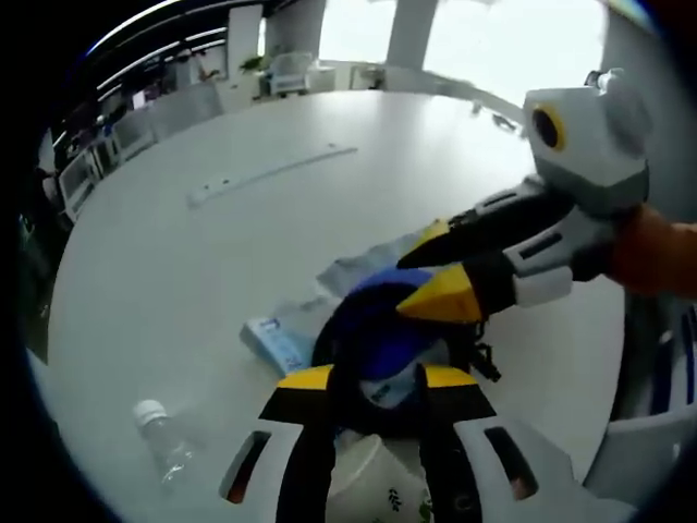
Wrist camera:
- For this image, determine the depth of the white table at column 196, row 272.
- approximately 18.6 cm
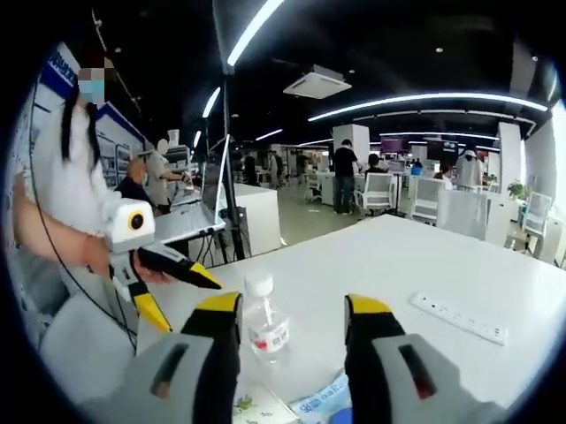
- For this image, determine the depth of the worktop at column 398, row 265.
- approximately 48.1 cm
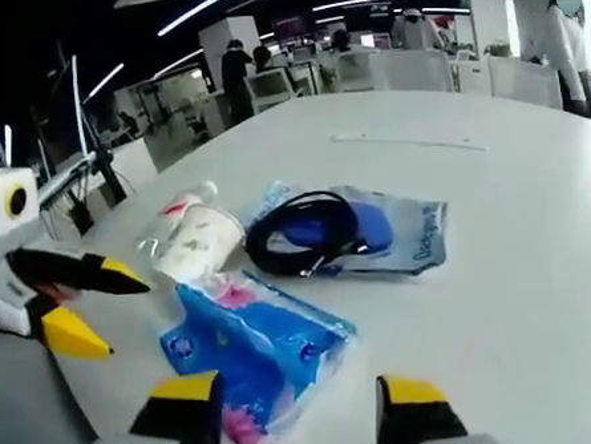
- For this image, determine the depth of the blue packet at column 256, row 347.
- approximately 15.8 cm
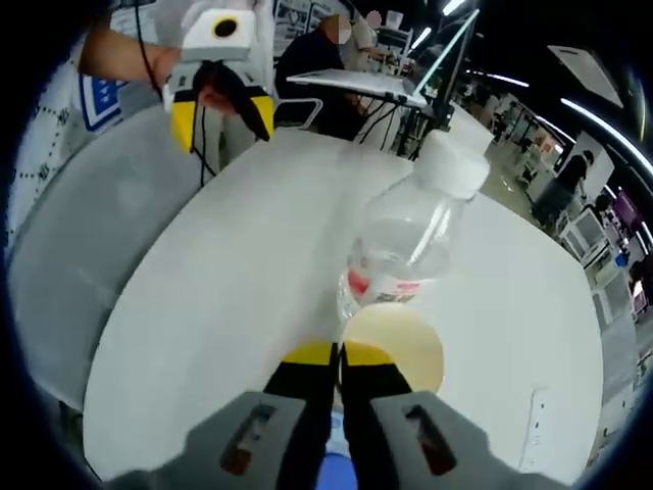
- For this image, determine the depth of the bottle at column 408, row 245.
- approximately 10.0 cm
